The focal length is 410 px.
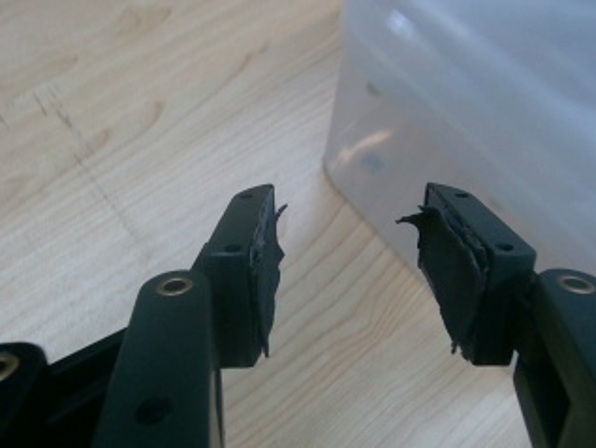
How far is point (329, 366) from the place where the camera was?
0.189 meters

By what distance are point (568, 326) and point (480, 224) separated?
30mm

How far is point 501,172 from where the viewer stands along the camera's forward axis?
0.393 feet

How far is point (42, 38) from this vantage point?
10.09 inches

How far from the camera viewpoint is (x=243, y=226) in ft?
0.296

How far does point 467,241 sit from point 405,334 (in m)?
0.125

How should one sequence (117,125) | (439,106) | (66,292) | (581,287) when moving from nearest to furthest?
(581,287), (439,106), (66,292), (117,125)

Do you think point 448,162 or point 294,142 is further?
point 294,142

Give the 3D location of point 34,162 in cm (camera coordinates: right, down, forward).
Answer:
(-13.9, -3.2, 22.2)

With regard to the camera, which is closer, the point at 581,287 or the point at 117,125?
the point at 581,287

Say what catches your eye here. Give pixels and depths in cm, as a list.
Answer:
- box (533, 112): 11.0 cm

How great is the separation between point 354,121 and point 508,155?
7.6 centimetres

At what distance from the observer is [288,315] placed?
19.8cm

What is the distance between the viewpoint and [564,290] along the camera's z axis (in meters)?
0.068

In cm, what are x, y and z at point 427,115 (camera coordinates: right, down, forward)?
(4.2, -3.5, 13.1)

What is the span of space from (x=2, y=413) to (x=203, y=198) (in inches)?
6.74

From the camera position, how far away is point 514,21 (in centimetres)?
10.7

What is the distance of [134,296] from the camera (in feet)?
0.646
